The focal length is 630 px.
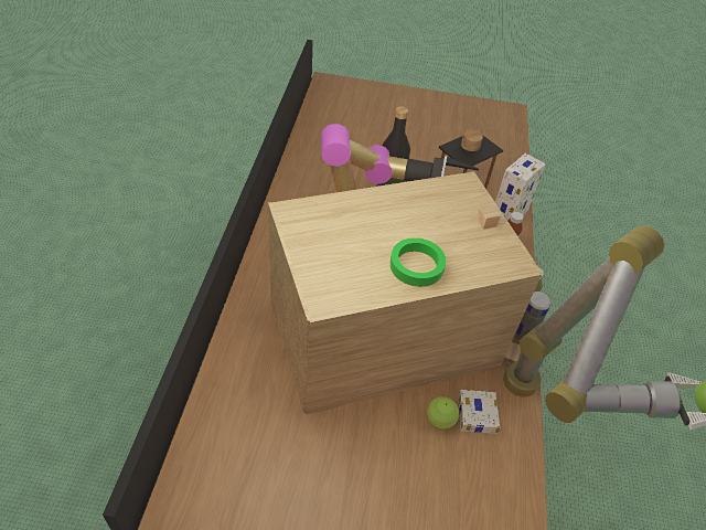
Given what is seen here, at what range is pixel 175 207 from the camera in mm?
2734

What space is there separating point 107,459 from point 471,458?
1.223 metres

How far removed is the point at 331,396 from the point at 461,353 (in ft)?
0.946

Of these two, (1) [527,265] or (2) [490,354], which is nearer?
(1) [527,265]

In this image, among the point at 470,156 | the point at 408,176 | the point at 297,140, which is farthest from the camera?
the point at 297,140

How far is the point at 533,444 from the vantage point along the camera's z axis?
1316 millimetres

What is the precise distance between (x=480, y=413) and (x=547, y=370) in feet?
3.554

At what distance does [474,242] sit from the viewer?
125.1cm

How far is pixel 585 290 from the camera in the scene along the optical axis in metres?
1.116

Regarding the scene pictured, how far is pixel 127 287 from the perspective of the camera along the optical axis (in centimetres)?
241.7

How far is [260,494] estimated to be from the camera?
3.943 feet

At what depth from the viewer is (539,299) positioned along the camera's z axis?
55.41 inches

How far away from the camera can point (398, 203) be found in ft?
4.299

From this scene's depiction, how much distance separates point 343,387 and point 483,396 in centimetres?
30.7

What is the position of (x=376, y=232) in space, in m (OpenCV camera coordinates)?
(0.047, -0.064, 1.248)

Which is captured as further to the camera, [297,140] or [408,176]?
[297,140]

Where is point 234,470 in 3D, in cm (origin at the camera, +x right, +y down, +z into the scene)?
(-23.0, 39.9, 122.8)
